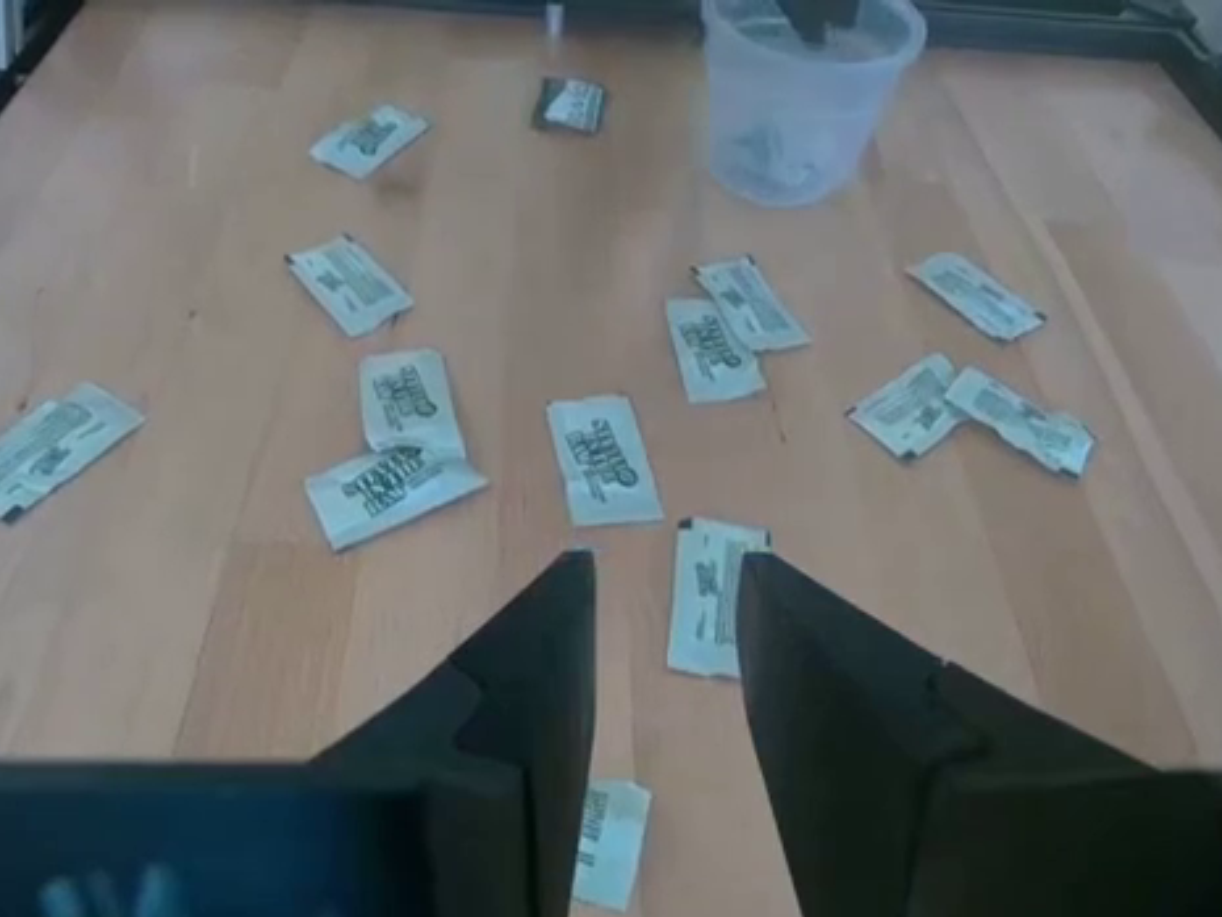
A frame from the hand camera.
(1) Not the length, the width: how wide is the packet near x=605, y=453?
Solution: It measures about 34 millimetres.
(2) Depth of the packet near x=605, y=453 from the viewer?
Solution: Roughly 340 millimetres from the viewpoint.
